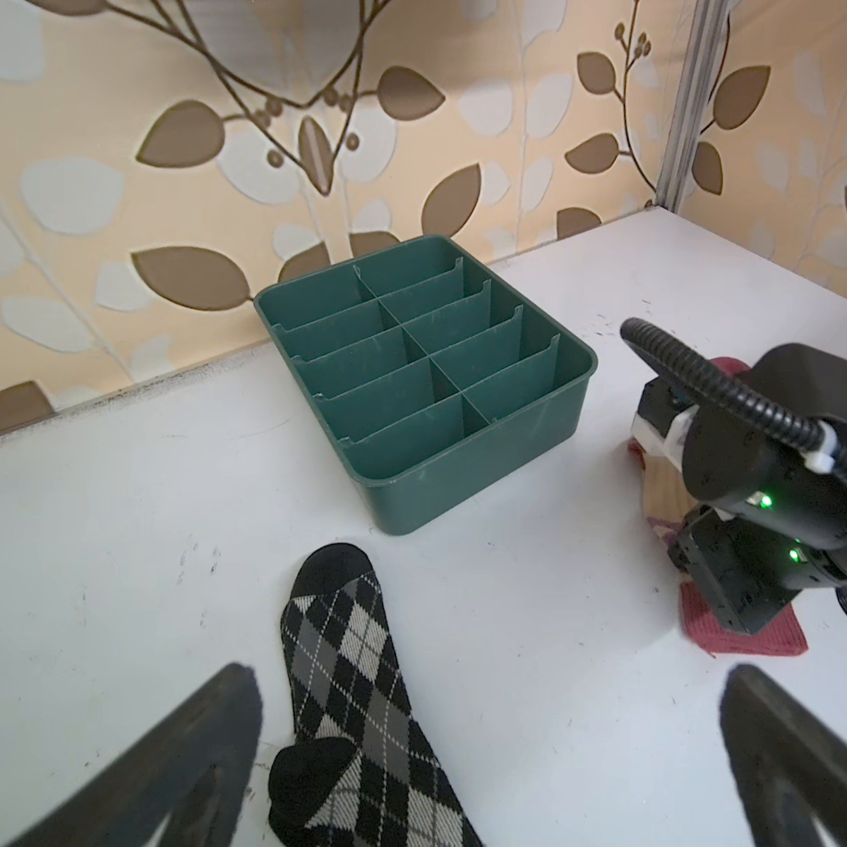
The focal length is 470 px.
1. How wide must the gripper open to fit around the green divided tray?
23.4 cm.
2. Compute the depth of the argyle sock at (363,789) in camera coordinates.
28.0 cm.
